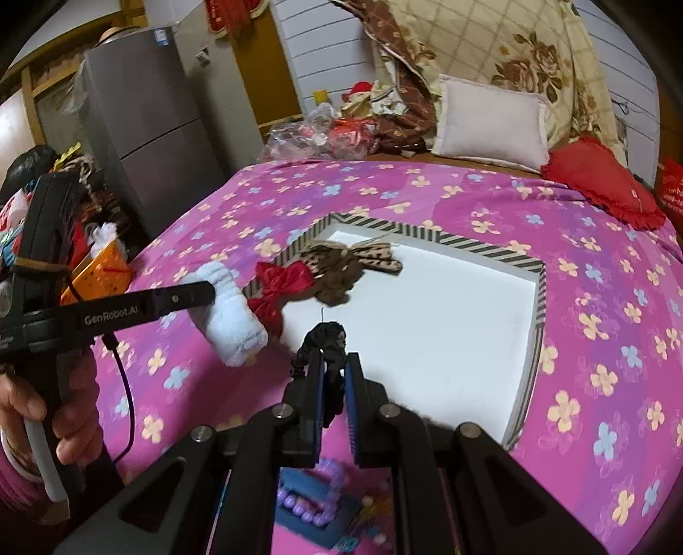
Estimate the distance from the camera to point [420, 88].
Options: 0.680 metres | 1.033 metres
0.680 metres
Report the depth value at point [486, 259].
Options: 0.568 metres | 0.289 metres | 0.074 metres | 0.147 metres
0.289 metres
Give the depth of point [158, 160] relative to the camera.
Options: 0.673 metres | 0.993 metres | 0.456 metres
0.993 metres
